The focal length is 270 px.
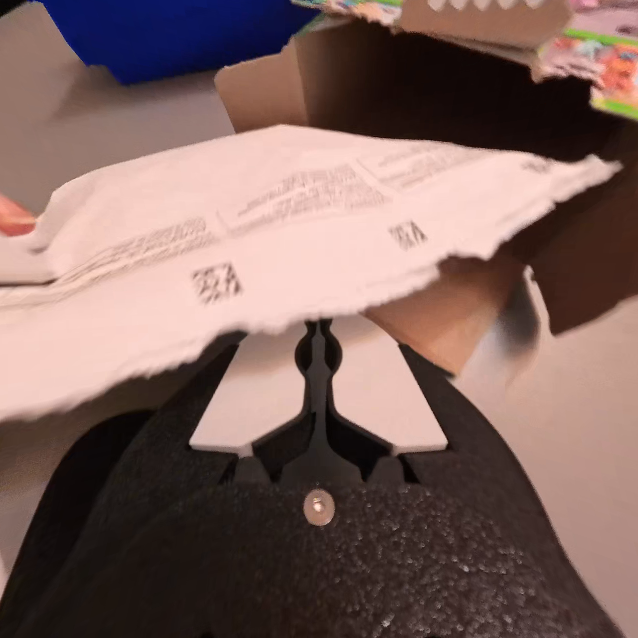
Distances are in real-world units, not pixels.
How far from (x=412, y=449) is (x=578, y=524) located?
14.7 centimetres

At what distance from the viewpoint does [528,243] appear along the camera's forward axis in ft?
0.58

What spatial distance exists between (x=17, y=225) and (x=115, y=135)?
29.5 cm

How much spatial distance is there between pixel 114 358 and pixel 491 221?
0.12 m

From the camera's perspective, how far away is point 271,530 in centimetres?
4.7

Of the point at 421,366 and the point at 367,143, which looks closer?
the point at 421,366

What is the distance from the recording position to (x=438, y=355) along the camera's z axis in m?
0.17

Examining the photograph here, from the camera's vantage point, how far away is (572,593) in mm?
43

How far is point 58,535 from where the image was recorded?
146 mm

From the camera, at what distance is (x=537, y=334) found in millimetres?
168

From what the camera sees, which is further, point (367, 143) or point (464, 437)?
point (367, 143)

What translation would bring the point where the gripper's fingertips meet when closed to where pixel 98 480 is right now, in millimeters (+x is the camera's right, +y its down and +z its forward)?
(-127, 102, 11)

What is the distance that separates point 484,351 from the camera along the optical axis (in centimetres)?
16.9

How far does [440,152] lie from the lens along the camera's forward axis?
0.12 meters

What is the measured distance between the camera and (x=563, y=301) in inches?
5.93

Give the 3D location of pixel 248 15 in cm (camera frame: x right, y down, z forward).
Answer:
(-7.3, -31.5, 27.7)

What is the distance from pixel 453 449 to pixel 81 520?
0.20 m

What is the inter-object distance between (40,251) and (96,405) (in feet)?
0.49

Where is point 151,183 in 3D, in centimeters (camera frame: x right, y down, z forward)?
(-7.4, -6.0, 11.8)

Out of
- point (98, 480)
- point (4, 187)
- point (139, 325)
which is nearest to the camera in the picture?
point (139, 325)

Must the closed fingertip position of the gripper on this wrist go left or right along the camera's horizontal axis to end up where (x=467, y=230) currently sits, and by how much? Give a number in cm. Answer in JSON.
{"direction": "right", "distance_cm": 5.2}

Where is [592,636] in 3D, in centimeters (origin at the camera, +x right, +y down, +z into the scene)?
(4.0, 4.6, 3.9)

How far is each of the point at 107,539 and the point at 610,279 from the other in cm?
19.8

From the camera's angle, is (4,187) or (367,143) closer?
(367,143)

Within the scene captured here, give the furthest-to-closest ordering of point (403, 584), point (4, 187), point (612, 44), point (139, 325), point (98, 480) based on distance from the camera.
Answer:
point (4, 187)
point (98, 480)
point (612, 44)
point (139, 325)
point (403, 584)

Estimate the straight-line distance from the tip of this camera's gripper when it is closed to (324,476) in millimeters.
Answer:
101

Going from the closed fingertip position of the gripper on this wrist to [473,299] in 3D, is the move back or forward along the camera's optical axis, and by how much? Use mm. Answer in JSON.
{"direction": "forward", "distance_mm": 37}
